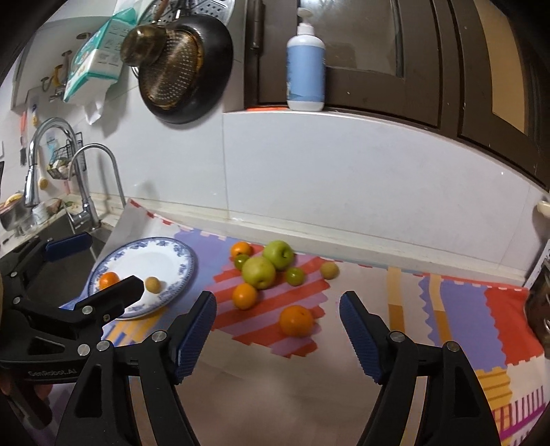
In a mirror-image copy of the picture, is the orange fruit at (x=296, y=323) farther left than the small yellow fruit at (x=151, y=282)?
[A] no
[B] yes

[B]

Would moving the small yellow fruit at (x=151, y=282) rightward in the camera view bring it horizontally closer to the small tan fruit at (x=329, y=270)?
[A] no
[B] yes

[B]

